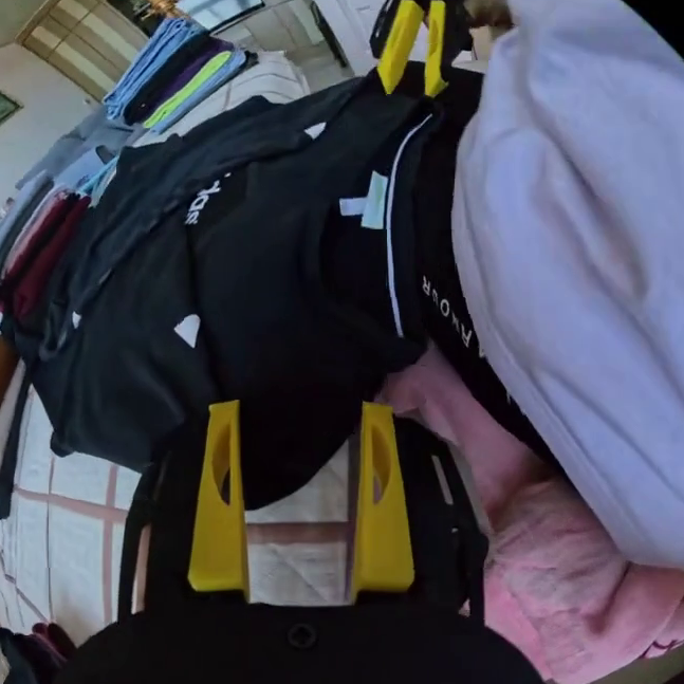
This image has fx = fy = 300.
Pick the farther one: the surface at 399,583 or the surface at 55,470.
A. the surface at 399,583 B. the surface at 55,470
B.
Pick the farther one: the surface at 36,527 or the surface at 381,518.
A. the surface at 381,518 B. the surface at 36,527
B.
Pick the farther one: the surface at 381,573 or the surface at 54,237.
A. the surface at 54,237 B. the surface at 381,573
A.
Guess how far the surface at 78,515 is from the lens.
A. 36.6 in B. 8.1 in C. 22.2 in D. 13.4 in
B.
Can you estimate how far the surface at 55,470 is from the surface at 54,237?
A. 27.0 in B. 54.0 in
A.
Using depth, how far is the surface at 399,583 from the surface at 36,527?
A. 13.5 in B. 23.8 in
B.
